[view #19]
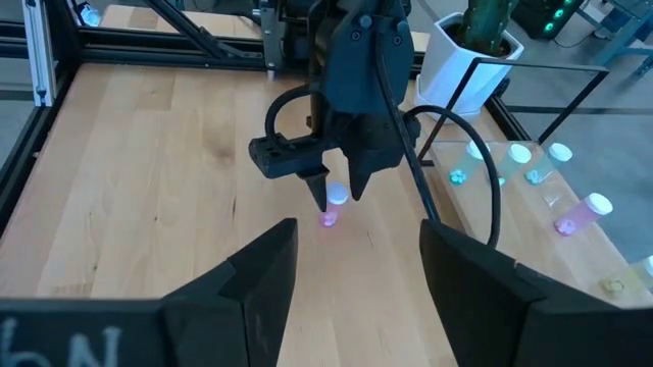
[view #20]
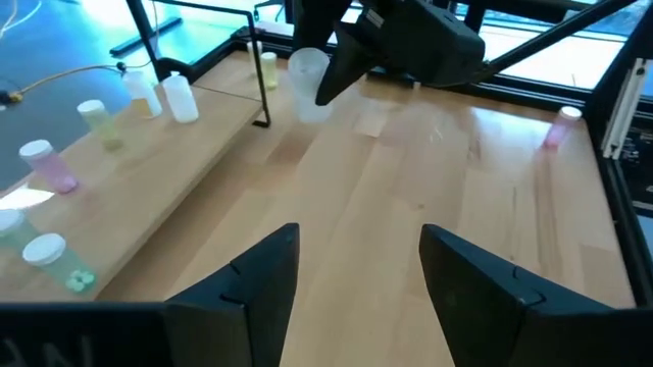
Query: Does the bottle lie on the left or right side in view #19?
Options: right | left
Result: right
